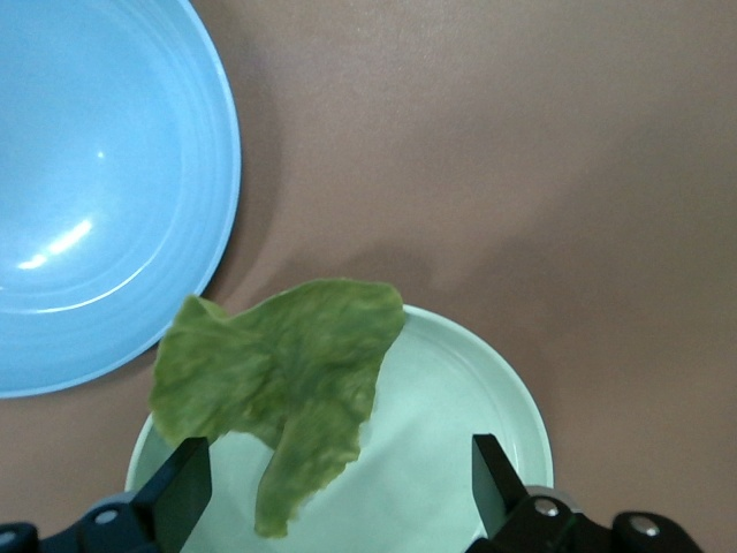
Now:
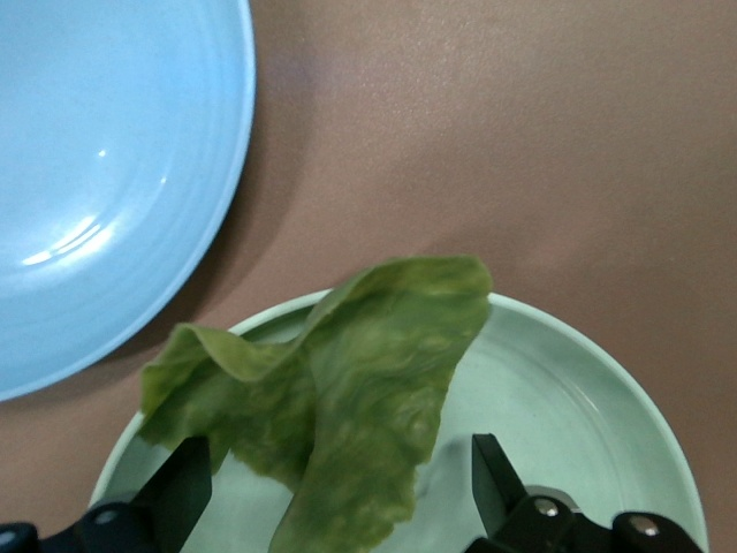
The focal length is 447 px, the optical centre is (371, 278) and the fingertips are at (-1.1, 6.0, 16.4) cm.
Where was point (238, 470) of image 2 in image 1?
[233, 435]
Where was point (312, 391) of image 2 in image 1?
[282, 378]
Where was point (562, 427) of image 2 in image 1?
[464, 394]
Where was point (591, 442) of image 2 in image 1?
[483, 403]
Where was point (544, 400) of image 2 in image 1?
[451, 375]
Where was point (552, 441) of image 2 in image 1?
[457, 403]
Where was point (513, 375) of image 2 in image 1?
[428, 357]
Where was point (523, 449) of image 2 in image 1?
[438, 409]
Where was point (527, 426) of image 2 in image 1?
[440, 393]
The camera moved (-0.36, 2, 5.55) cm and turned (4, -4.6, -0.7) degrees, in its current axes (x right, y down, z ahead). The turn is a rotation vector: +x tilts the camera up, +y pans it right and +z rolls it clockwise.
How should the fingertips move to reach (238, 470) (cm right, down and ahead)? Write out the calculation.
Same point in image 1: (233, 435)
Lens distortion: small
Without the rotation = (233, 435) rotated by (-4, 4.6, 0.7) degrees = (266, 466)
Shift in x = 266 - 238 = 28 px
Pixels from centre = 266 - 371 = -105 px
Depth = (focal length * move right - pixels from centre * move ahead) / shift = (447 * (-0.36) - (-105) * 5.55) / 28 = (-160.92 - (-582.75)) / 28 = 421.83 / 28 = 15.1 cm
Right of the camera = (x - centre x) * depth / focal length = (238 - 371) * 15.1 / 447 = -4.5 cm
Down from the camera = (y - centre y) * depth / focal length = (470 - 278) * 15.1 / 447 = 6.5 cm
From the fingertips = (right, down, depth) - fingertips = (-4.5, 6.5, 15.1) - (-1.1, 6.0, 16.4) = (-3.4, 0.5, -1.3) cm
Would closing now pinch that exact spot? maybe
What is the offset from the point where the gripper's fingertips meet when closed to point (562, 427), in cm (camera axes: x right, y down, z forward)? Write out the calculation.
Same point in image 1: (464, 394)
Lens distortion: small
Without the rotation = (464, 394) rotated by (-4, 4.6, 0.7) degrees = (503, 432)
Shift in x = 503 - 562 = -59 px
Pixels from centre = 503 - 371 = 132 px
Depth = (focal length * move right - pixels from centre * move ahead) / shift = (447 * (-0.36) - 132 * 5.55) / (-59) = (-160.92 - 732.6) / (-59) = -893.52 / (-59) = 15.1 cm
Right of the camera = (x - centre x) * depth / focal length = (562 - 371) * 15.1 / 447 = 6.5 cm
Down from the camera = (y - centre y) * depth / focal length = (427 - 278) * 15.1 / 447 = 5.0 cm
From the fingertips = (right, down, depth) - fingertips = (6.5, 5.0, 15.1) - (-1.1, 6.0, 16.4) = (7.6, -1.0, -1.3) cm
Would closing now pinch that exact spot? no
